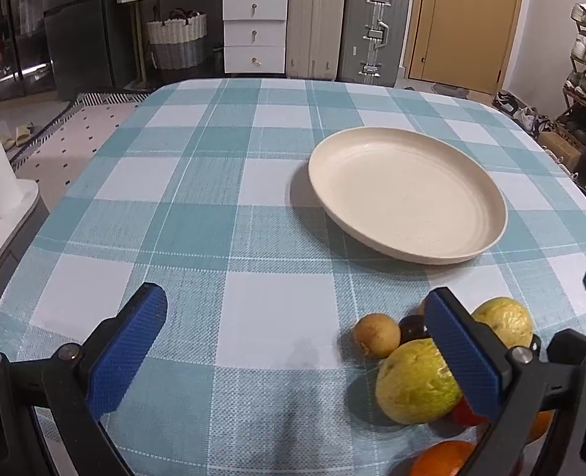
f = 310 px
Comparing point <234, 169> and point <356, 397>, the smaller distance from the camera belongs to point <356, 397>.
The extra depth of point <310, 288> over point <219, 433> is 7 cm.
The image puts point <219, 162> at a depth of 33 cm.
